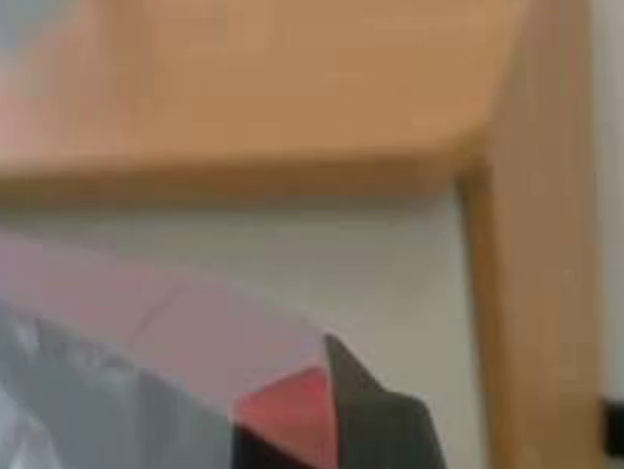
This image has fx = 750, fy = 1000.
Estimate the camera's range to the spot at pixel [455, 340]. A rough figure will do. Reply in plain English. The camera is separated from the spot at pixel [455, 340] by 34 centimeters.
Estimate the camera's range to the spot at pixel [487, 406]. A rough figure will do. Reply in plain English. The camera is separated from the spot at pixel [487, 406] by 35 centimeters.
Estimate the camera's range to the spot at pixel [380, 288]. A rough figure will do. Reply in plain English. The camera is separated from the spot at pixel [380, 288] by 34 centimeters.
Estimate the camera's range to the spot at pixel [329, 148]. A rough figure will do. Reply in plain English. The camera is separated from the spot at pixel [329, 148] by 31 centimeters.
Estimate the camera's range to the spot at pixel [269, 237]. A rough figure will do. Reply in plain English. The camera is separated from the spot at pixel [269, 237] by 35 centimeters.
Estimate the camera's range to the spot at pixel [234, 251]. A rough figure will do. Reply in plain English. The camera is separated from the spot at pixel [234, 251] by 37 centimeters.
